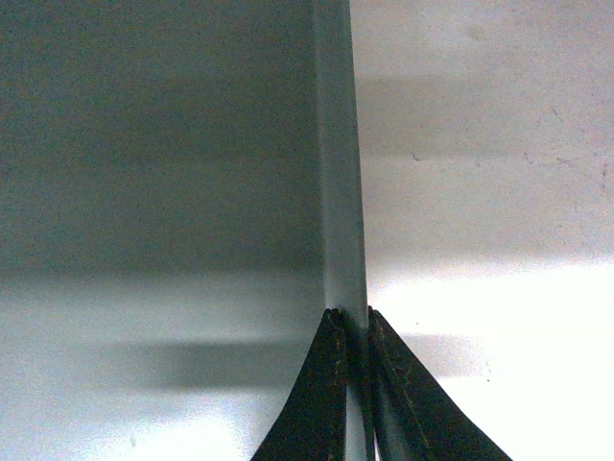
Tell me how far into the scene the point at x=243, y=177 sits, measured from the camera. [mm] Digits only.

118

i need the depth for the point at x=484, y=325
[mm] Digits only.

114

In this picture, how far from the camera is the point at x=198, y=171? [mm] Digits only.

119

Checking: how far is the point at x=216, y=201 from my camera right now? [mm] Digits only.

117

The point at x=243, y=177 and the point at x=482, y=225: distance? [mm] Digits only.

75

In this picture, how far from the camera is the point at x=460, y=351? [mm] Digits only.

112

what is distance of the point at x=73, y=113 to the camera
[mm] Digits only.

126

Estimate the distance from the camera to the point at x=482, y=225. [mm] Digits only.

119

